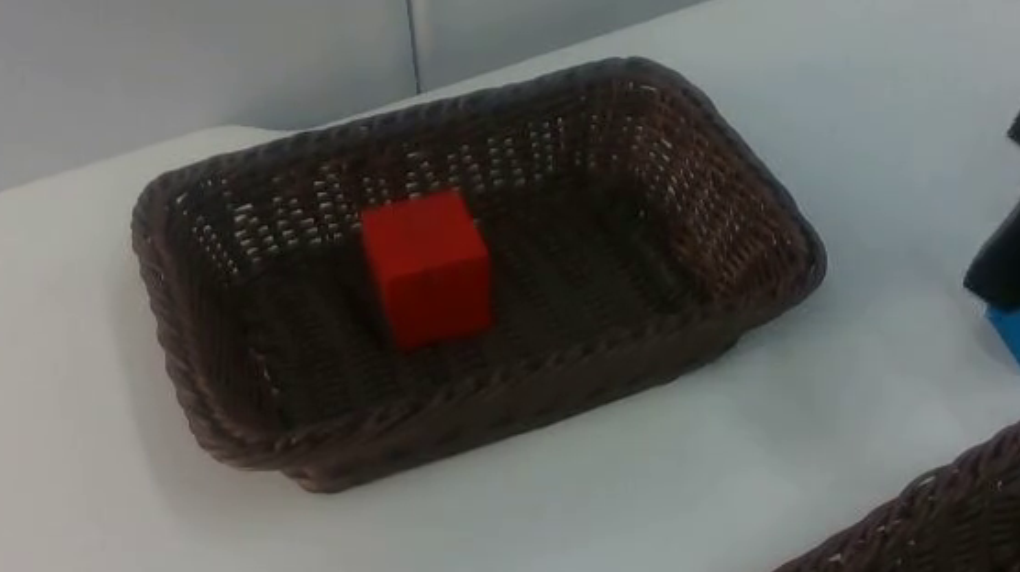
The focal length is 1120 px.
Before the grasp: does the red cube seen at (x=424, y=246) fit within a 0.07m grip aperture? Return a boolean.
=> true
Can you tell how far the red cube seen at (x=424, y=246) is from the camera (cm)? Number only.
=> 51.4
